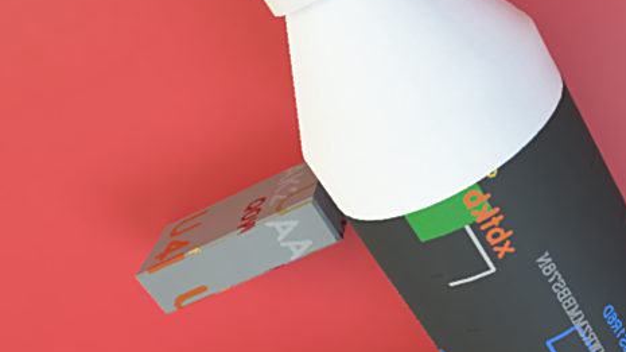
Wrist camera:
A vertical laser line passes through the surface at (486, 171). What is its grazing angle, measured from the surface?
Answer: 71°
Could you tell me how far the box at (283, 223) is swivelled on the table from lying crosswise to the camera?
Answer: 32°
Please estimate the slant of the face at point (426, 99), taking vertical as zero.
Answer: 59°
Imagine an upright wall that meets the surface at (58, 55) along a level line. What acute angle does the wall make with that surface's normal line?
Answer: 0°
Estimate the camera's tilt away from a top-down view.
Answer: 31°
